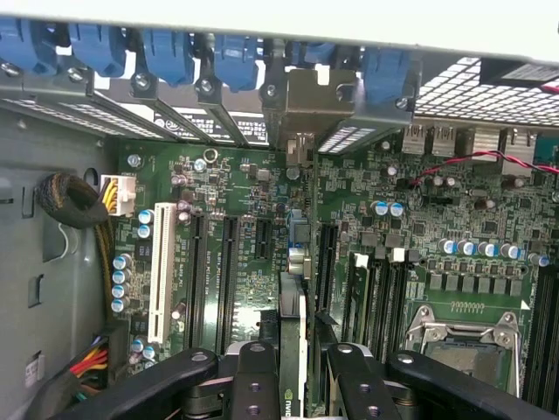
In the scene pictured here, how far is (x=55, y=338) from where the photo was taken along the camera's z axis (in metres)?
0.18

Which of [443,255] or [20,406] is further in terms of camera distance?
[443,255]

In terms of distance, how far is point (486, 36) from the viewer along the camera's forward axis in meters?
0.07

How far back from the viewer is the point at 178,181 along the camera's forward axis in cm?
21.5

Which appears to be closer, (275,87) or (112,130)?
(275,87)

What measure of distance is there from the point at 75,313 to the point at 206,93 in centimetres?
15.9

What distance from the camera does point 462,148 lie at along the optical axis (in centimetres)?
20.0

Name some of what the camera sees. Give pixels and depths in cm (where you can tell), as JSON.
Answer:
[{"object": "gpu", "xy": [293, 325]}, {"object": "blue clips", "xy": [166, 48], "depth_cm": 9.0}, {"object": "motherboard", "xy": [253, 188], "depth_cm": 21.7}]

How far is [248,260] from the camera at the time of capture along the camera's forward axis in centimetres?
21.9

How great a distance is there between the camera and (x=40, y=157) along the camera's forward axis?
0.509 ft

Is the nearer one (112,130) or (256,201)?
(112,130)

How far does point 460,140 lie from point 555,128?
0.04 m

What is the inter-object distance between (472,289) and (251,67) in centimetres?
20.0

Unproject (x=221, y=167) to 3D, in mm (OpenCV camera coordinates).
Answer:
(-36, -29, 216)

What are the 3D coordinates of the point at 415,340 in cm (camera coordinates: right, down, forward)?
(8.9, 8.2, 22.1)

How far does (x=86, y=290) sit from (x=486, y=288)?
248 mm

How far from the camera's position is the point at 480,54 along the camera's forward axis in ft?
0.22

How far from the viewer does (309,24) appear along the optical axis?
6.6cm
